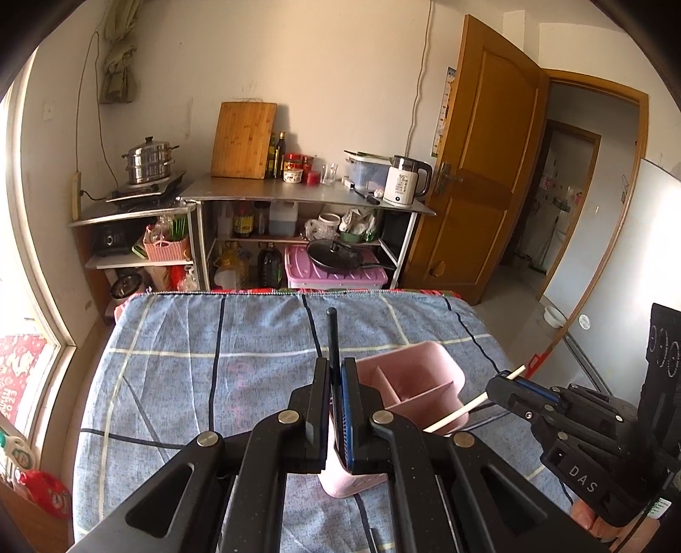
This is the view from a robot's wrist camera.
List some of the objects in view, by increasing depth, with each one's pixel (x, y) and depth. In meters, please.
- pink plastic storage bin: [421, 383], 0.291 m
- pink plastic basket: [163, 250], 1.002 m
- white electric kettle: [402, 181], 1.101 m
- brown wooden door: [490, 143], 1.109 m
- wooden cutting board: [244, 129], 1.121 m
- clear plastic container: [369, 173], 1.273 m
- clear plastic container: [224, 210], 1.277 m
- pink plastic storage box: [301, 272], 1.338 m
- black frying pan: [333, 257], 1.344 m
- clear plastic container: [261, 208], 1.364 m
- clear plastic container: [283, 215], 1.395 m

